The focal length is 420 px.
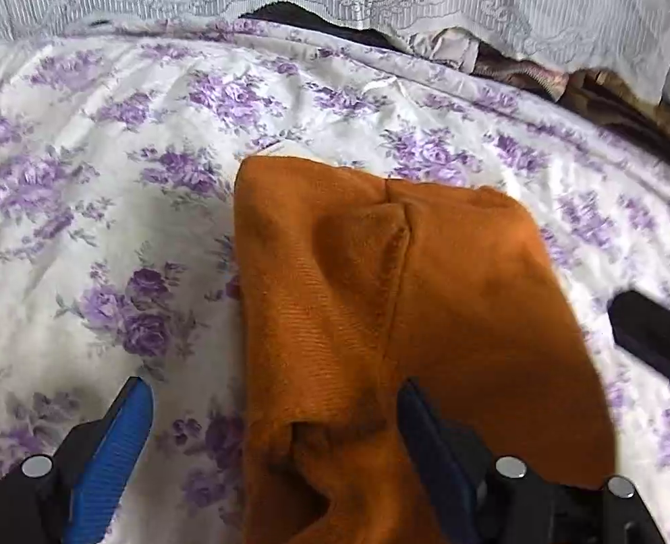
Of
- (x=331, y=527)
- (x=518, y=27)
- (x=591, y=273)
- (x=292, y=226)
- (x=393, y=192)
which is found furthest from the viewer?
(x=518, y=27)

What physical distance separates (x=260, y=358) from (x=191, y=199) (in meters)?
0.129

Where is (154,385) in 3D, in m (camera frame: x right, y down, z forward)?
(-0.066, 0.042, 0.138)

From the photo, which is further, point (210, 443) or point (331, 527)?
point (210, 443)

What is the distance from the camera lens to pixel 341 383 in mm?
113

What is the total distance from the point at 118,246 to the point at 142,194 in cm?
4.1

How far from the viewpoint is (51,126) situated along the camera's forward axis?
215mm

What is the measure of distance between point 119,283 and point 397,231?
0.375ft

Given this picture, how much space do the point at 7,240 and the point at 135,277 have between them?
70mm

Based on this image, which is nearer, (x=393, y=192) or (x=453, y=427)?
(x=453, y=427)

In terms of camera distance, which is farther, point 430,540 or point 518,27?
point 518,27

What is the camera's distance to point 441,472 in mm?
80

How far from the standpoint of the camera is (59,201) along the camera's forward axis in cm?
17.4

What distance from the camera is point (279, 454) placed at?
100 millimetres

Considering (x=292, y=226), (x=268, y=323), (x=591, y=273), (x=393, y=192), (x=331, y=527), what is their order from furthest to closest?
(x=591, y=273)
(x=393, y=192)
(x=292, y=226)
(x=268, y=323)
(x=331, y=527)

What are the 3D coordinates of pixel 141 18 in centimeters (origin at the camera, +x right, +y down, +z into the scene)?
(-21.8, -30.7, 38.8)

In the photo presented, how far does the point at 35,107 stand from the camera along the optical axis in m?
0.227

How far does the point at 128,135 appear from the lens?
0.224m

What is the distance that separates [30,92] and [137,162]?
149 millimetres

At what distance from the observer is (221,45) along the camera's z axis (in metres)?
0.351

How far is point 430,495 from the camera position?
3.20 inches

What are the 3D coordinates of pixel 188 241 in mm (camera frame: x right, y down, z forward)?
(-70, -15, 190)

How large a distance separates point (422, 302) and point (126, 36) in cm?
39.8
